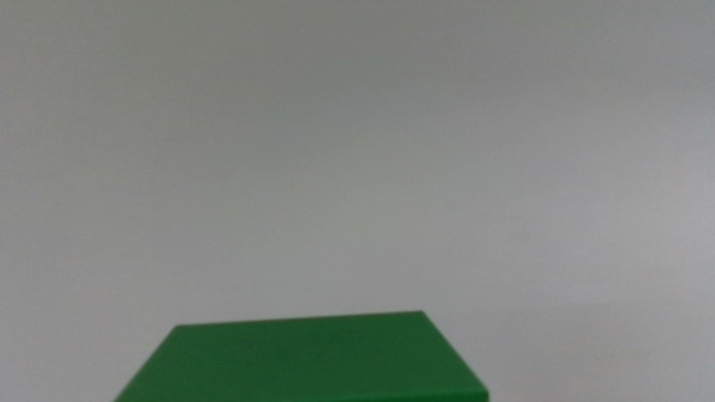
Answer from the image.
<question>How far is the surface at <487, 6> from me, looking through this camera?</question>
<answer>34.2 cm.</answer>
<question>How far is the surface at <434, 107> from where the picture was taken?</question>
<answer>33.0 cm.</answer>
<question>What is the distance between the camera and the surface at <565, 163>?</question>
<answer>32.6 cm.</answer>
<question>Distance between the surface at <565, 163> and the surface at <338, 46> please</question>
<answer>12.1 cm.</answer>
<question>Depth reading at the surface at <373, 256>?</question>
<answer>30.7 cm.</answer>
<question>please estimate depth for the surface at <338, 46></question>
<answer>33.2 cm.</answer>
